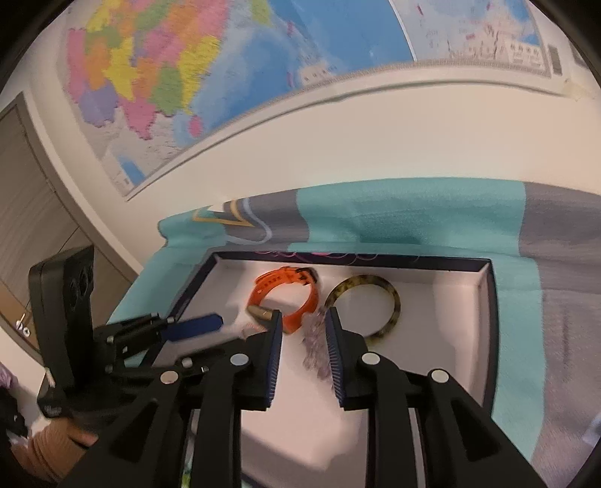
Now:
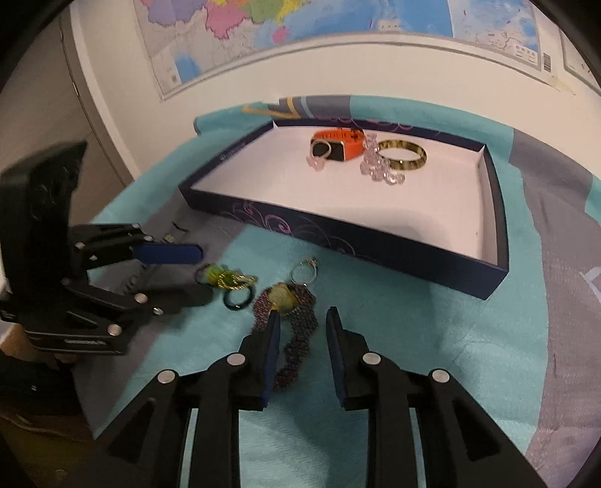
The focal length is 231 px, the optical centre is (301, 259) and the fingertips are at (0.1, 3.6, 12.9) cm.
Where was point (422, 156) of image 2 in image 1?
[395, 305]
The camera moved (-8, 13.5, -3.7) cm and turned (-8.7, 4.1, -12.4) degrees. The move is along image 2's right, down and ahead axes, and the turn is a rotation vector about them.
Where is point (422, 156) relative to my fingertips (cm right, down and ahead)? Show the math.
Same point in image 1: (395, 305)
Lens distortion: too large to triangulate
Depth ≈ 19.8 cm
Right of the camera ≈ 12.6 cm
Down from the camera ≈ -10.8 cm
Offset = (right, down, depth) − fingertips = (12.6, -10.8, 19.8) − (0.1, 3.6, 12.9) = (12.5, -14.4, 6.9) cm
Between the fingers? no
